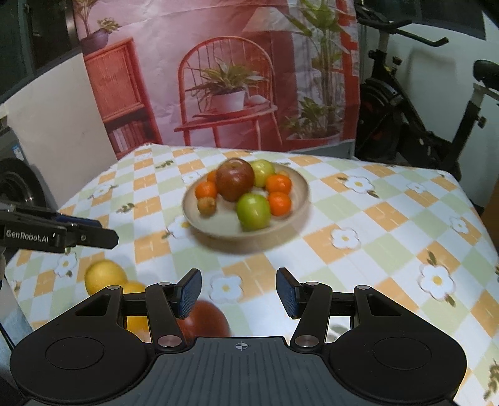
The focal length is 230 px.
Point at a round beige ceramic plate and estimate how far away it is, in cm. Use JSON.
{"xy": [224, 224], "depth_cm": 33.9}
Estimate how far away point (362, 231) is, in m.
0.290
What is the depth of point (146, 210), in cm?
40.4
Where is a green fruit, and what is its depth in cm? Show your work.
Location: (252, 207)
Endpoints: (251, 193), (256, 230)
Apparent size = sqrt((256 - 251)**2 + (230 - 193)**2) = 37 px
Physical size ~ 4.8 cm
Depth = focal length * physical size / apparent size = 230 * 4.8 / 37 = 29.8 cm
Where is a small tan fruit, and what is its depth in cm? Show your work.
Location: (206, 205)
Endpoints: (206, 196), (206, 216)
Apparent size = 216 - 196 = 20 px
Physical size ~ 2.9 cm
Depth = focal length * physical size / apparent size = 230 * 2.9 / 20 = 33.4 cm
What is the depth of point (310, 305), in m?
0.079
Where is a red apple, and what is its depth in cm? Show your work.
Location: (234, 174)
Endpoints: (217, 190), (251, 166)
Apparent size = sqrt((251 - 217)**2 + (190 - 166)**2) = 42 px
Physical size ~ 6.2 cm
Depth = focal length * physical size / apparent size = 230 * 6.2 / 42 = 34.0 cm
